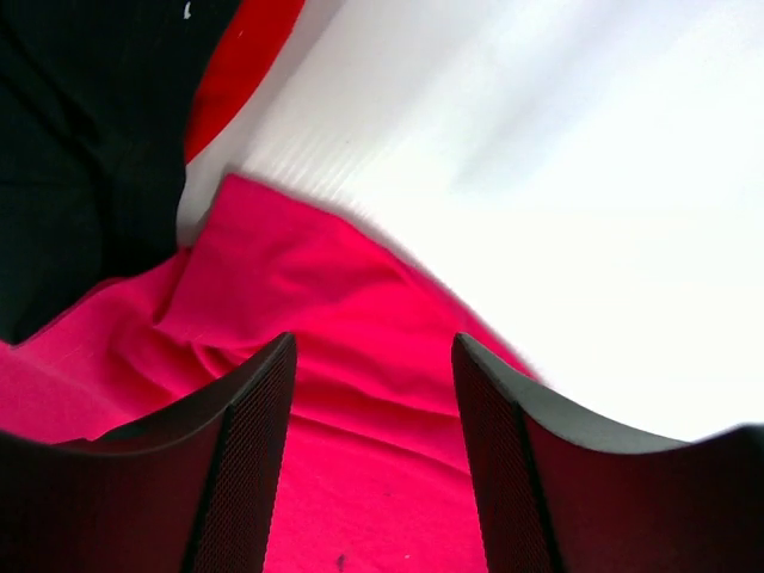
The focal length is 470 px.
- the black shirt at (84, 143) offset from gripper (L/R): 9.6 centimeters to the left
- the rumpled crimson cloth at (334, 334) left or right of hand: Left
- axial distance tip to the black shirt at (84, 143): 5.5 centimeters
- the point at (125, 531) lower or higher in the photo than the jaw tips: Lower
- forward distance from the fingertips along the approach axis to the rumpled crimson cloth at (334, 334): 6.8 centimeters
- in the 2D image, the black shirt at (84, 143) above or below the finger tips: Above
